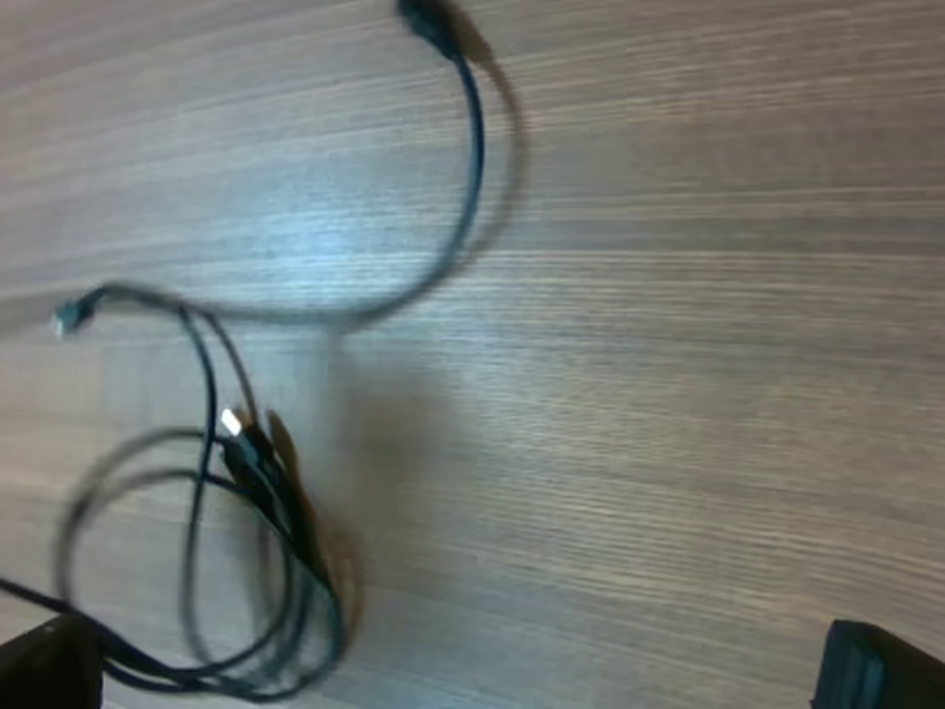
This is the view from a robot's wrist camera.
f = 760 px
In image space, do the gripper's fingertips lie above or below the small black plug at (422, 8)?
below
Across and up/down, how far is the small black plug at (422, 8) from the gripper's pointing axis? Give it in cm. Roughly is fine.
3 centimeters to the left / 8 centimeters up
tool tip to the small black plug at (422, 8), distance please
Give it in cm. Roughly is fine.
36 centimeters
